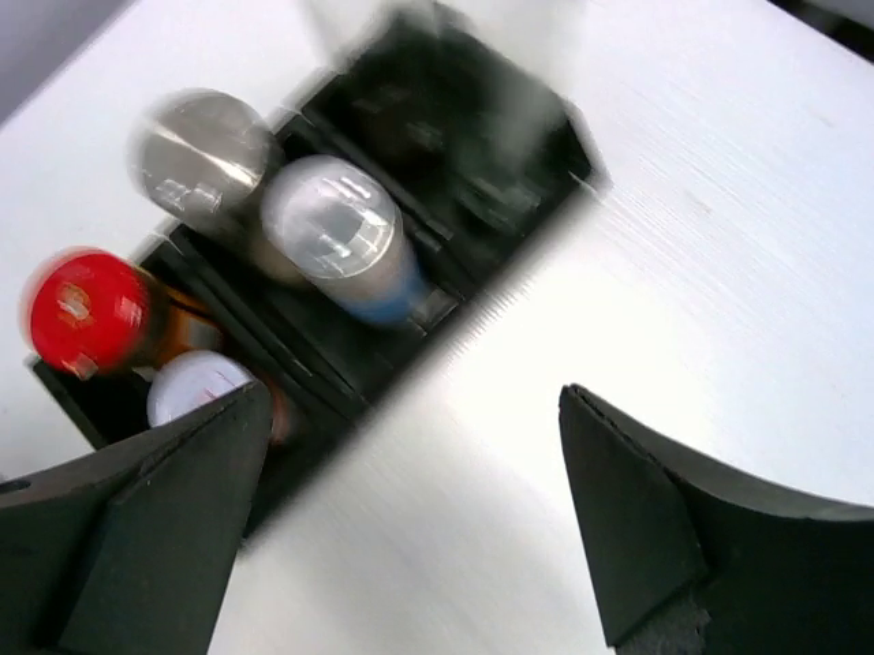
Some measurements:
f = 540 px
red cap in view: yes
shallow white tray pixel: not in view
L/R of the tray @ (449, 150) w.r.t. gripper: right
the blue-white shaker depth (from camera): 9.5 in
